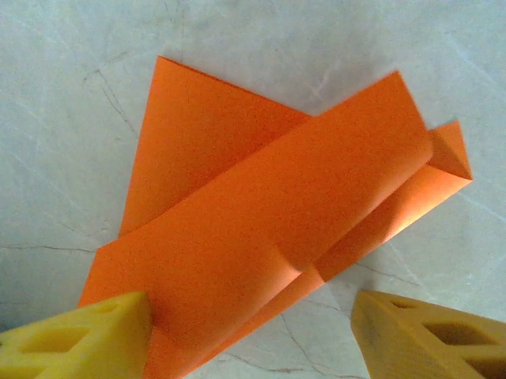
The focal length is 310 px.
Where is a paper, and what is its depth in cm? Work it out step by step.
Pixel: (251, 193)
Edges: (159, 58), (318, 285)
Span in pixels = sqrt((318 - 159)^2 + (285 - 58)^2) = 277 px
Real span ≈ 7.6 cm
Depth = focal length * real span / span in pixels = 310 * 7.6 / 277 = 8.5 cm
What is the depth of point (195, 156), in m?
0.085
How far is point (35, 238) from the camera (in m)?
0.115
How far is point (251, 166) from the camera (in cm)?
7.8
